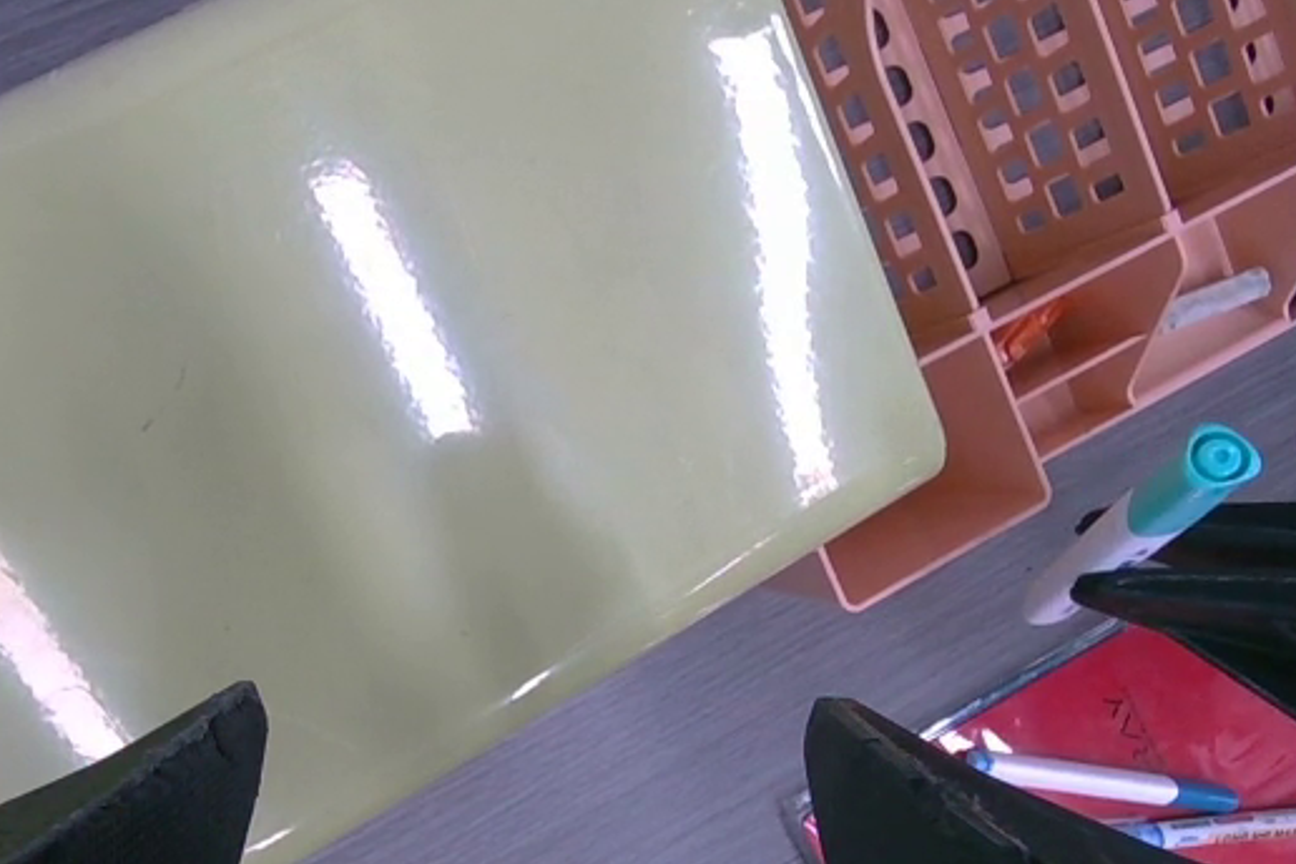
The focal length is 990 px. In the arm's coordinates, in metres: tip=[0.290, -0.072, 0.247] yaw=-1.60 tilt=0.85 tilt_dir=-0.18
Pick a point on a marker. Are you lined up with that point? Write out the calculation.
Marker: at (1221, 458)
Going straight down, the gripper lands at: (505, 664)
Error right in the image ≈ 0.121 m
Error up in the image ≈ 0.040 m
Image right, in the arm's axes = (cos(yaw), sin(yaw)) = (cos(-1.60), sin(-1.60)) = (-0.029, -1.000)
Image up, in the arm's axes = (-sin(yaw), cos(yaw)) = (1.000, -0.029)
Move = error right * image right + error up * image up = 0.121 * (-0.029, -1.000) + 0.040 * (1.000, -0.029) = (0.036, -0.122) m
New position = tip + move = (0.290, -0.072) + (0.036, -0.122) = (0.326, -0.194) m
Distance to move = sqrt(0.036^2 + (-0.122)^2) = 0.127 m
Lined up (within 0.02 m)? 0.127 >= 0.02, so no
